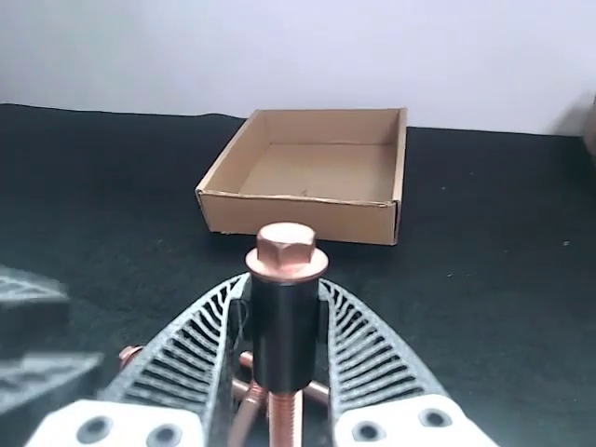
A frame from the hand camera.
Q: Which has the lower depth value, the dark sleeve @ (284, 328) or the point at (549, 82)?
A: dark sleeve @ (284, 328)
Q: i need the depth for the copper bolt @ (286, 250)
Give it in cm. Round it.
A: 11
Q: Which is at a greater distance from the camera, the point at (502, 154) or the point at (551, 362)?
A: point at (502, 154)
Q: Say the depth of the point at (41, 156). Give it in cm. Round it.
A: 55
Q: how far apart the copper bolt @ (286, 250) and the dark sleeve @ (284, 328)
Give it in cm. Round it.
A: 2
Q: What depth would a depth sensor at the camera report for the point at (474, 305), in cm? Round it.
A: 27
